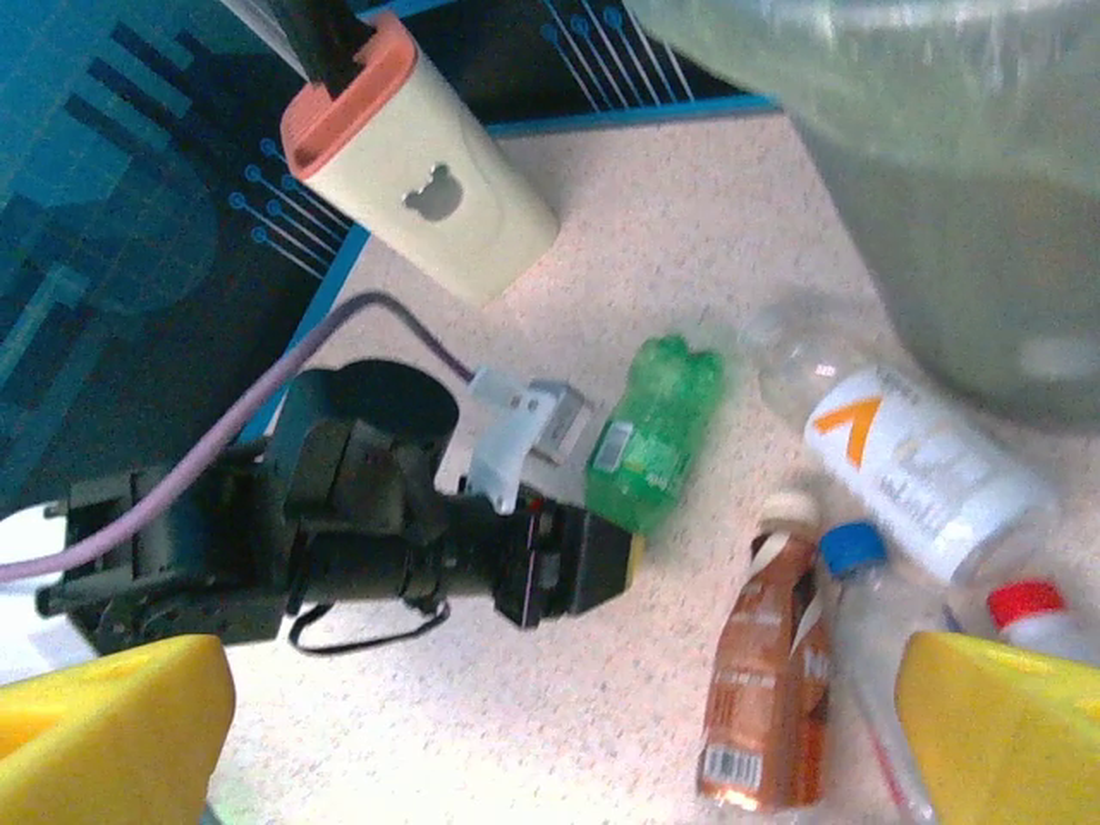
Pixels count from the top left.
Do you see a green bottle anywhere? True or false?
true
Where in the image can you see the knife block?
(x=421, y=172)
